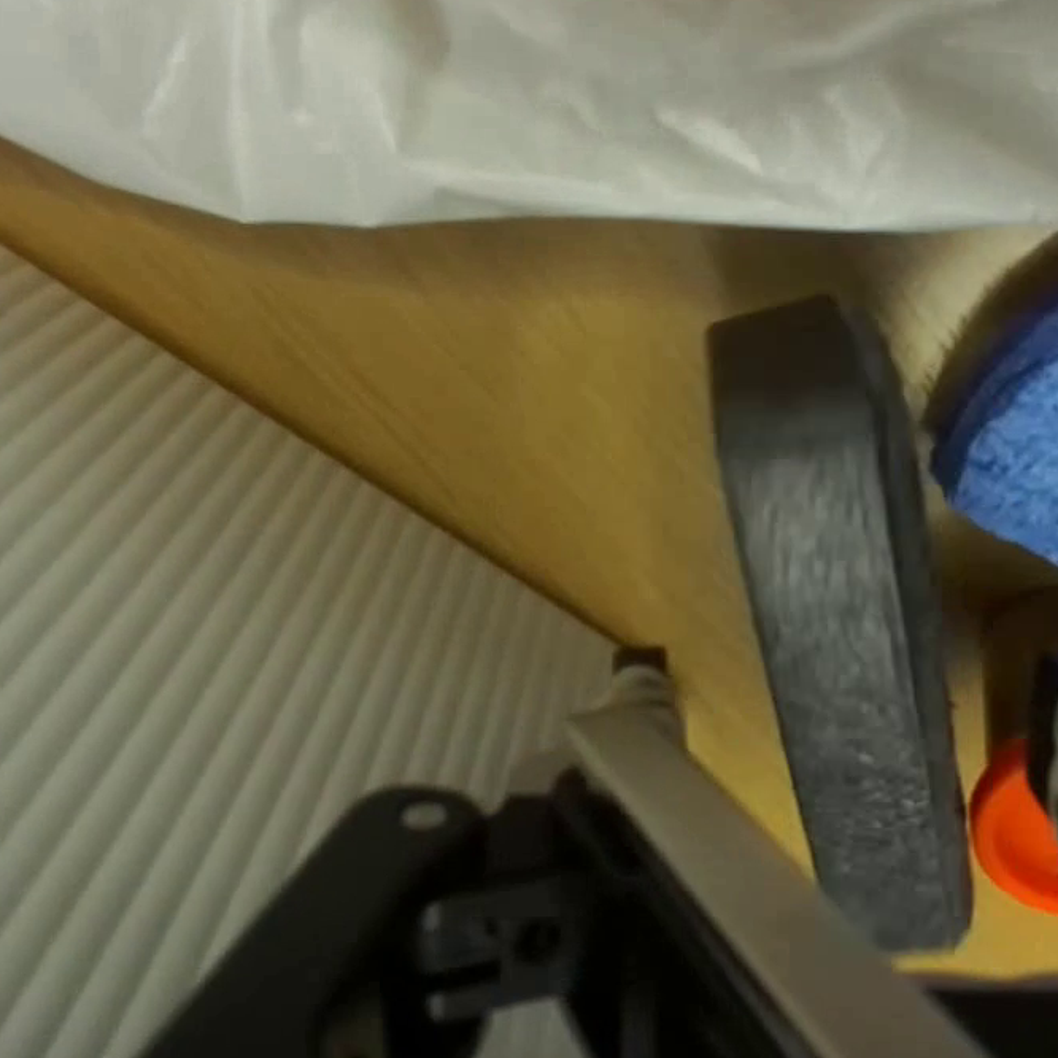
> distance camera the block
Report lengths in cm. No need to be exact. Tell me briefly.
Close to 17 cm.
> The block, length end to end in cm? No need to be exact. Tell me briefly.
Probably 11 cm.
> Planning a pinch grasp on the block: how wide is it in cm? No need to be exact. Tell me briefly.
Around 3 cm across.
